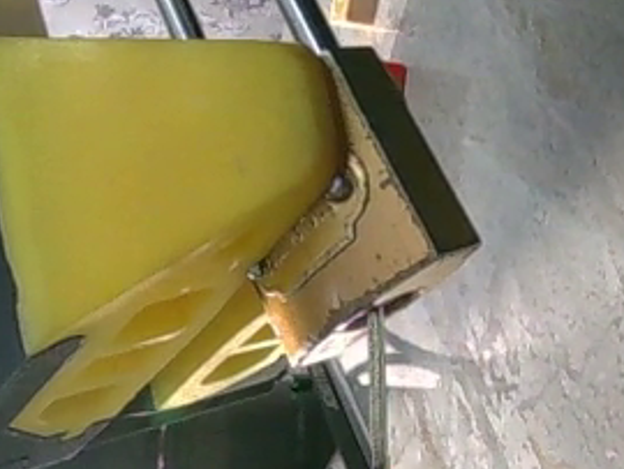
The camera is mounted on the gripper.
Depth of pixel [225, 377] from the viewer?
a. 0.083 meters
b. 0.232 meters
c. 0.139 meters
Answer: c
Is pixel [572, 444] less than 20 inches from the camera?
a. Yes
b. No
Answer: a
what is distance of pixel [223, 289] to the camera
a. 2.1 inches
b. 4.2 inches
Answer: b
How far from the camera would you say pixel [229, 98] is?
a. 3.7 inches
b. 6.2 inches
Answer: a
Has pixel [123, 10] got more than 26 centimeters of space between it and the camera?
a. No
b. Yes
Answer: b
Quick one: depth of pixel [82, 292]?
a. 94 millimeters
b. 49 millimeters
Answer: a
